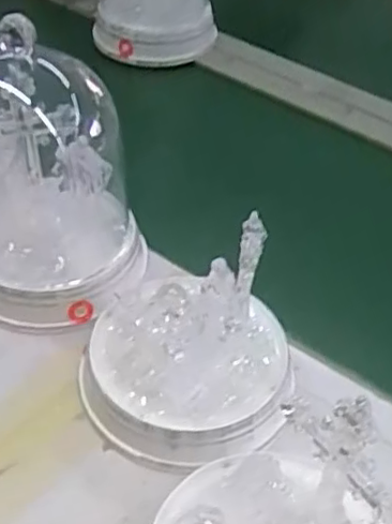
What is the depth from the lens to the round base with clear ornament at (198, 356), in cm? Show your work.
Edge pixels: (253, 211), (253, 450)
Real size parallel to the image plane: about 15.4 cm
Apparent size = 450 - 211 = 239 px
Focal length: about 670 px
Depth = focal length * real size / apparent size = 670 * 15.4 / 239 = 43.2 cm
